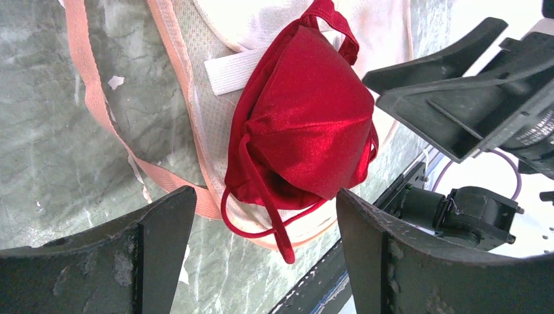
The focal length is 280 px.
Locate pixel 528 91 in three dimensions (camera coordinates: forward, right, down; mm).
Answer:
(184, 167, -45)

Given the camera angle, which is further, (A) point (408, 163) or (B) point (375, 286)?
(A) point (408, 163)

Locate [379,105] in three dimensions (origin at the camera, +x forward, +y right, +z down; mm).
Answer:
(211, 77, -40)

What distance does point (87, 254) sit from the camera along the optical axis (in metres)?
0.065

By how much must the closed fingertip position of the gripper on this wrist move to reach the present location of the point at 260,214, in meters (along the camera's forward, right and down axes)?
(0.067, -0.006, 0.025)

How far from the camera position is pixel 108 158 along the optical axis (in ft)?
0.524

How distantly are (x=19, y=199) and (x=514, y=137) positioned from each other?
1.070 feet

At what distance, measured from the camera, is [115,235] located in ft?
0.268

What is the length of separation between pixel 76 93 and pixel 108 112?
17 millimetres

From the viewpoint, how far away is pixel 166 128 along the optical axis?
0.180 m

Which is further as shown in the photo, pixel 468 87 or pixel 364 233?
pixel 468 87

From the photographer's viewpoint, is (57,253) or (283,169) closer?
(57,253)

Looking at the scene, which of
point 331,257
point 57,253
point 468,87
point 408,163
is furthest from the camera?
point 408,163

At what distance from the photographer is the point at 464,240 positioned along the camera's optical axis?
0.389 m

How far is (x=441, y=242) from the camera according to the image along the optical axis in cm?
7.8

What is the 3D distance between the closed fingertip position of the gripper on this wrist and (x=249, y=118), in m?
0.041

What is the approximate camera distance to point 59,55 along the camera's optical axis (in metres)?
0.136

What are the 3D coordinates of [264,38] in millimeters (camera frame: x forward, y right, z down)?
(212, -9, -91)

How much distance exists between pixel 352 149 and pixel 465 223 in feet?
1.025

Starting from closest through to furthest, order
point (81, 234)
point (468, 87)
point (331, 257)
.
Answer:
point (81, 234)
point (468, 87)
point (331, 257)

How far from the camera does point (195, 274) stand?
21.8 centimetres

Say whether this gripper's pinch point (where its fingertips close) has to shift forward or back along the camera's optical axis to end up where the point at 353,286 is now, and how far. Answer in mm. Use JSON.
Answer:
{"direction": "back", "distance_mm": 33}

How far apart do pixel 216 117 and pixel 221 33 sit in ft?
0.185

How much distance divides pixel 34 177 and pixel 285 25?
0.638 feet

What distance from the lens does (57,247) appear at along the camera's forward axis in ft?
0.233

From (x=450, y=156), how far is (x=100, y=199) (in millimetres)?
244

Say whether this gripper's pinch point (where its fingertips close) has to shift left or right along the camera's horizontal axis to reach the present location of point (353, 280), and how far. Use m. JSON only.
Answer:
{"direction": "right", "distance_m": 0.038}
